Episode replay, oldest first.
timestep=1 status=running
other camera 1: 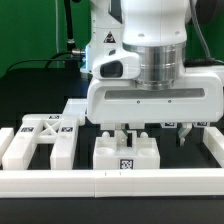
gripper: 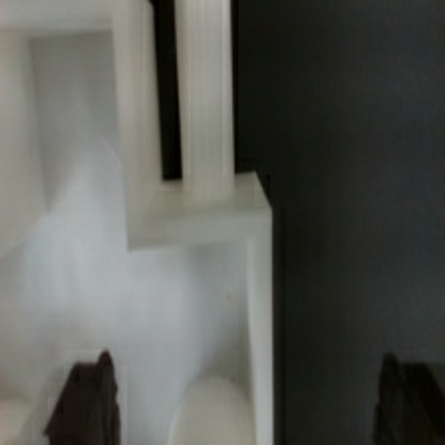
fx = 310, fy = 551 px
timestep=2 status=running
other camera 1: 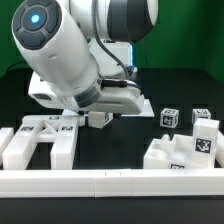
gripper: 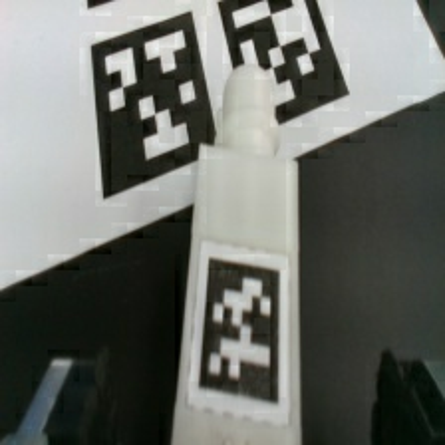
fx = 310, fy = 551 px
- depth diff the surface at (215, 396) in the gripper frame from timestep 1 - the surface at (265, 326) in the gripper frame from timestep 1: 21 millimetres
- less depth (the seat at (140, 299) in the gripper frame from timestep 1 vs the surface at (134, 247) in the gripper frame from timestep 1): the surface at (134, 247) in the gripper frame from timestep 1
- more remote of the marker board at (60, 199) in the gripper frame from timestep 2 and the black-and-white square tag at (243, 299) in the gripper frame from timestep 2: the marker board
